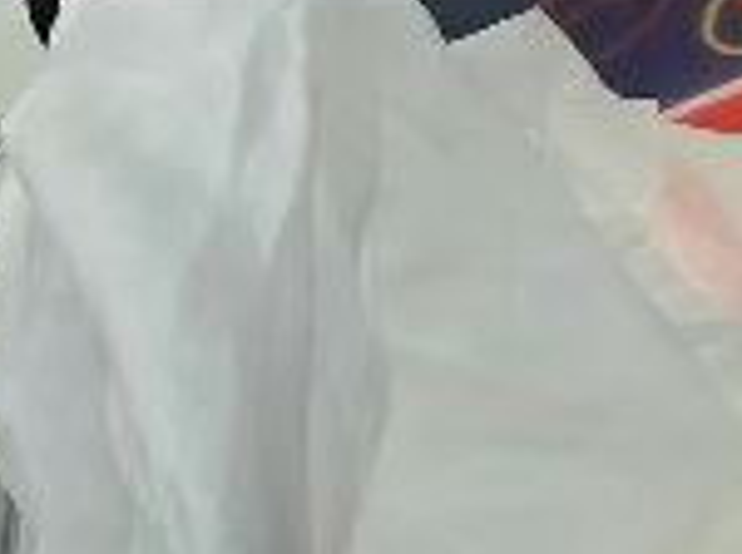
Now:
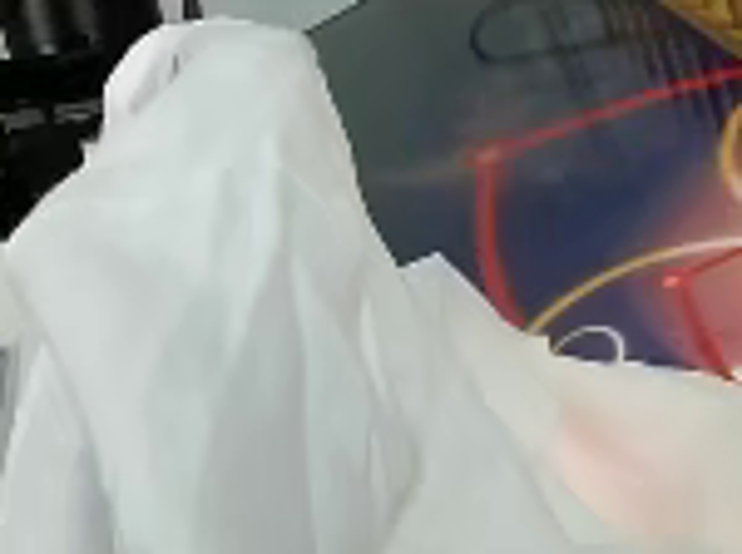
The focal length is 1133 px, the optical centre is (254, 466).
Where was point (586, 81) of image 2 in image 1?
out of view
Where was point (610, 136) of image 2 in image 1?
out of view
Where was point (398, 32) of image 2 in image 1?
out of view
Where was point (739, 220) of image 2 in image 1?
out of view
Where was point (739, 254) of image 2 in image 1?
out of view
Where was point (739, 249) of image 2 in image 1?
out of view
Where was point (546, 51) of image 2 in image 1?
out of view
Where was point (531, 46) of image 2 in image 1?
out of view
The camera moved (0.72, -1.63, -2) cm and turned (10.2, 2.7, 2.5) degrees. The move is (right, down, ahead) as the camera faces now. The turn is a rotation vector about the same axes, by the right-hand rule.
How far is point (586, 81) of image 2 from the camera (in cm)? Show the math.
Same point in image 1: out of view, so can't triangulate
Estimated depth ≈ 73.6 cm
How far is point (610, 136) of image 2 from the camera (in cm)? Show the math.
Same point in image 1: out of view, so can't triangulate
Estimated depth ≈ 67.8 cm
